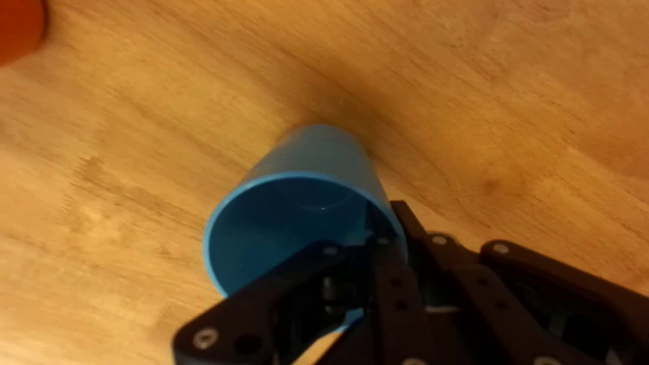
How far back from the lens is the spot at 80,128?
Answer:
About 0.208m from the camera.
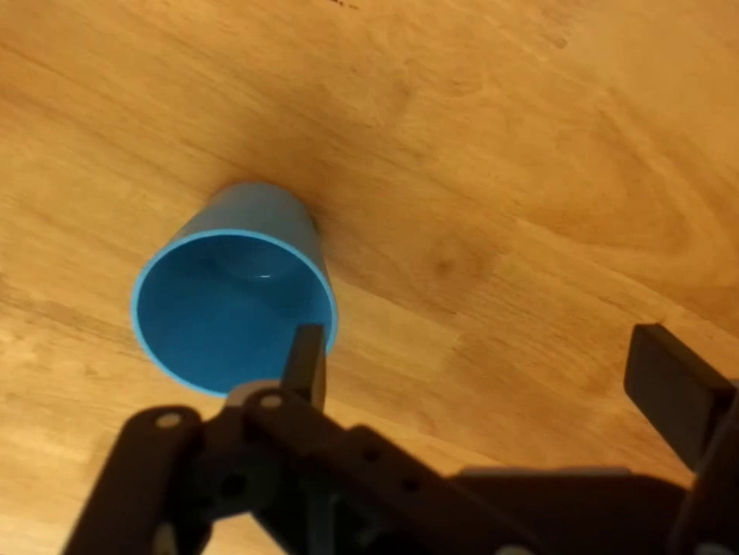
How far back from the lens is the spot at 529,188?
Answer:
About 0.296m from the camera.
